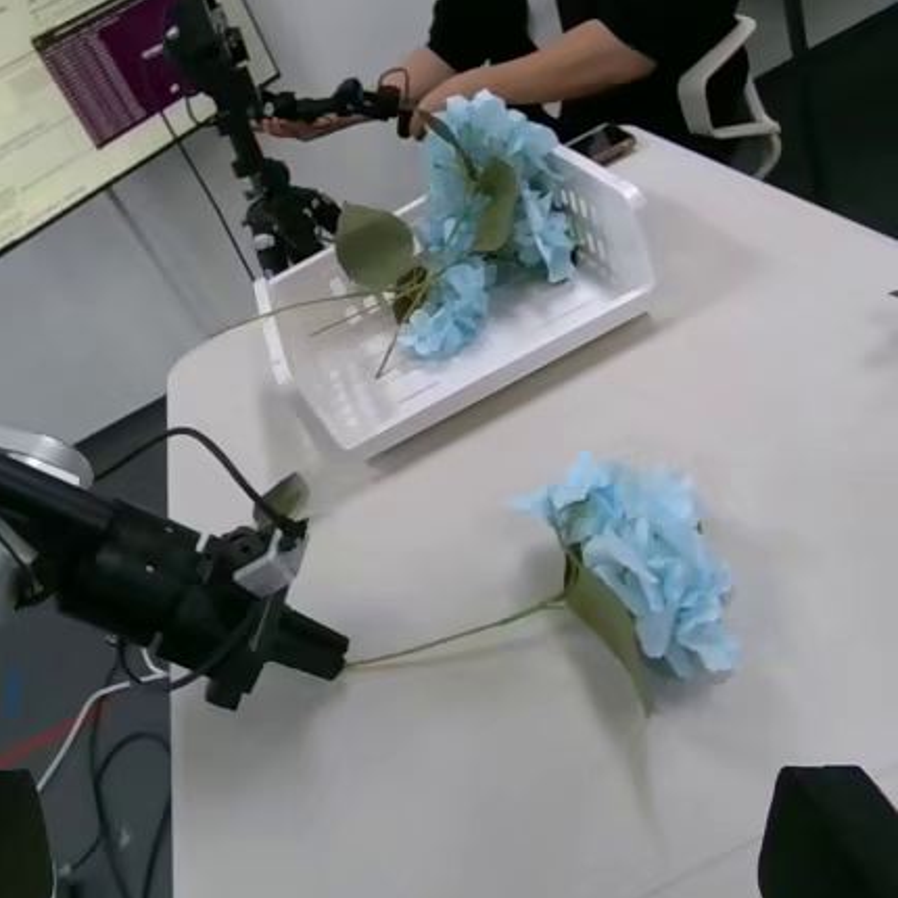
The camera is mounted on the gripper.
Operator: Do you know how wide the big leaf located at x=370, y=247 is, in mm?
Robot: ~90 mm
